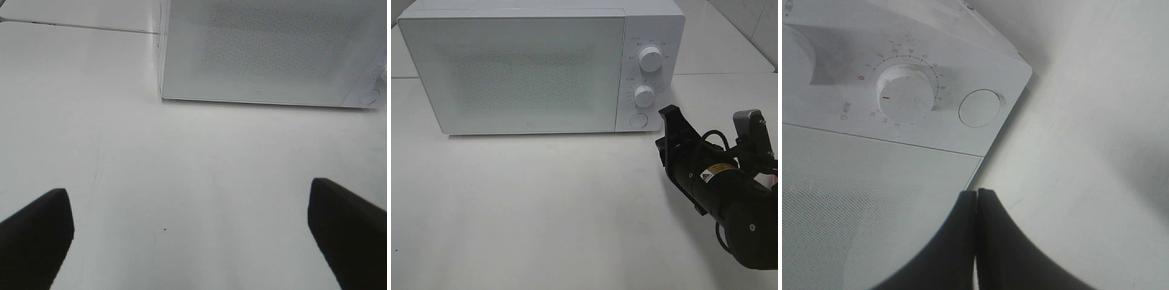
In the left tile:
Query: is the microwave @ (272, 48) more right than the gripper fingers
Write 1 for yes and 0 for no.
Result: 1
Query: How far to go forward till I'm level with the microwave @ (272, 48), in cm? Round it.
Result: 31
